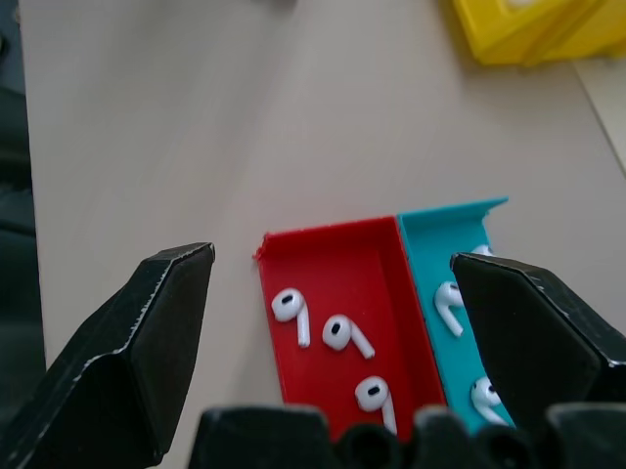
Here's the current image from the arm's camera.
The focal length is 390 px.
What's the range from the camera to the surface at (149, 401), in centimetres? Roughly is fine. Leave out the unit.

6

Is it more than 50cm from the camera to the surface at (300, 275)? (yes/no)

no

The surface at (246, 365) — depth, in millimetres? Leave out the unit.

185

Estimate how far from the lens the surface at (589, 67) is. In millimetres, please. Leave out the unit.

293

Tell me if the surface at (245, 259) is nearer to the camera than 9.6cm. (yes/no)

no

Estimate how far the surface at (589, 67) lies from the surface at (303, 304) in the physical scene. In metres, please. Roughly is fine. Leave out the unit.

0.29

